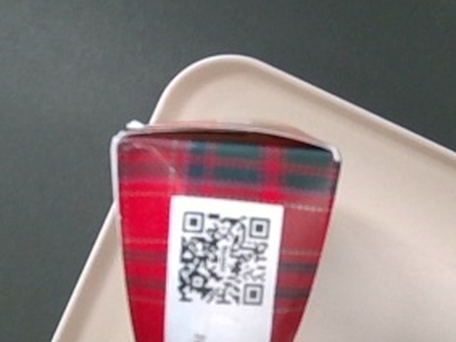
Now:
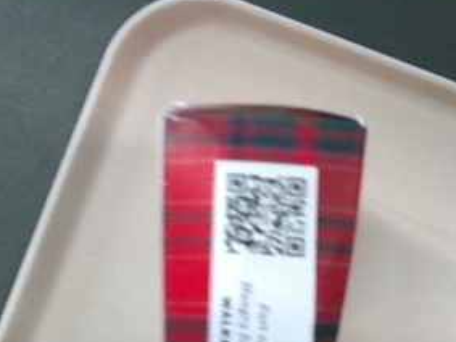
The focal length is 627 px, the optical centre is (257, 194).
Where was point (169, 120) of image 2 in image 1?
moved
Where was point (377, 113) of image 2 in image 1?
[361, 153]
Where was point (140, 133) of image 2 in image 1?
hidden
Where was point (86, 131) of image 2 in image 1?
hidden
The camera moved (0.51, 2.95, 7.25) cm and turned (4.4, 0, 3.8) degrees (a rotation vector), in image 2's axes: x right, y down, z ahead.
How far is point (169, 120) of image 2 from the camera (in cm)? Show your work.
Same point in image 1: it moved, so can't triangulate
Estimated depth ~ 12.3 cm
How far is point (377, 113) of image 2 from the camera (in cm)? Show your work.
Same point in image 1: (361, 153)
Lens distortion: small
Corrected for the turn = (361, 153) rotated by (-4.4, 0, -3.8) degrees = (359, 194)
Disparity in y = 194 - 113 = 81 px
Pixels from centre = 194 - 194 = 0 px
Depth = (focal length * move down - pixels from centre * move ahead) / disparity = (627 * 2.95 - 0 * 7.25) / 81 = (1849.65 - 0) / 81 = 1849.65 / 81 = 22.8 cm
